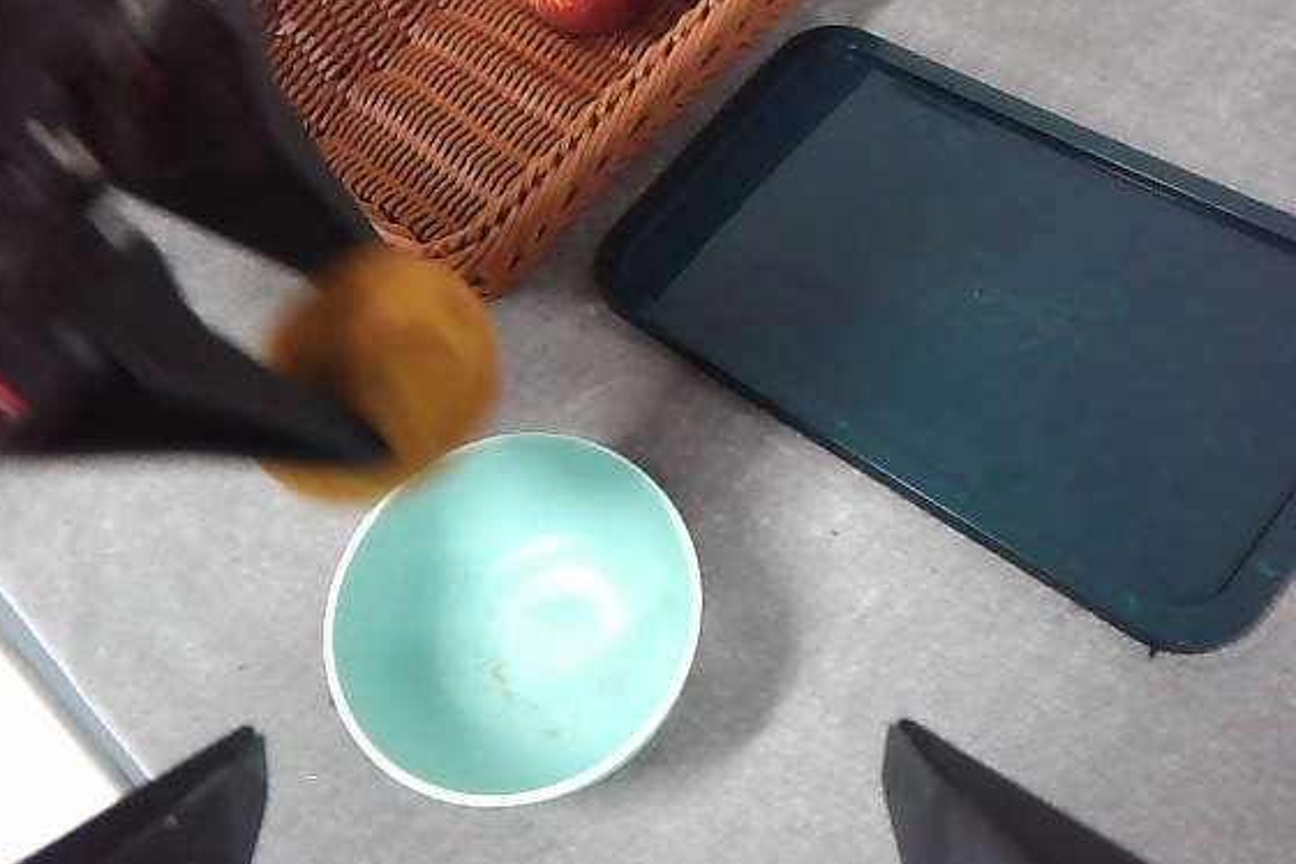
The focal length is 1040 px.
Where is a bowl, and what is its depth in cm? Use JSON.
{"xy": [514, 617], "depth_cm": 37.7}
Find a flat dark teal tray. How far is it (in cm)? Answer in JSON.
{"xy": [973, 301], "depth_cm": 38.5}
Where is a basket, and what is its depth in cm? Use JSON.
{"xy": [479, 109], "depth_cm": 47.1}
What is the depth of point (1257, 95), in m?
0.398
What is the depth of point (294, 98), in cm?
48.4
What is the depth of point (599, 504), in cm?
35.1
